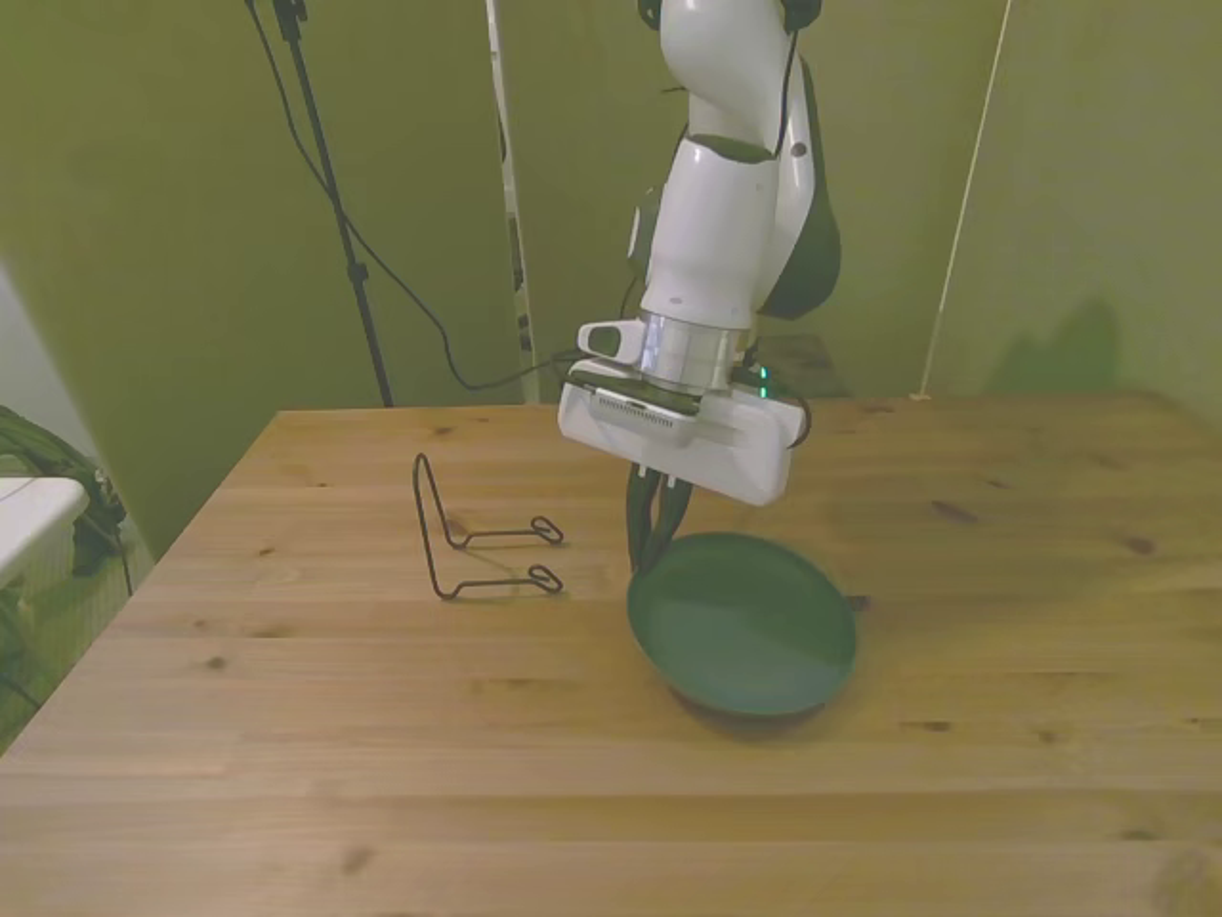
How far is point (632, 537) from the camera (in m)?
0.631
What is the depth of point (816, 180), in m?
0.637
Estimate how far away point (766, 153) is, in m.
0.518
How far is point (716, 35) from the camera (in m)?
0.650
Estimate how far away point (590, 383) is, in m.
0.614
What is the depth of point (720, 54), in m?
0.658
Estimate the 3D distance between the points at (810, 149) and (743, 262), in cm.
19.5
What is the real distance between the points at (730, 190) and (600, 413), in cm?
20.3
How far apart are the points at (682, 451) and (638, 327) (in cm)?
10.3
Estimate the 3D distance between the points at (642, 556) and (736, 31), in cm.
46.4
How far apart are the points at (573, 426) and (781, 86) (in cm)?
35.3
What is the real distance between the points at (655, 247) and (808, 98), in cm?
24.5
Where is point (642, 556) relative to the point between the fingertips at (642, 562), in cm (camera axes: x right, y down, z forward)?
-0.1, -0.7, -1.5
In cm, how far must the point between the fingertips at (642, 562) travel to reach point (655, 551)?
2.2
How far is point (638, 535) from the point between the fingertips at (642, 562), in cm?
3.0
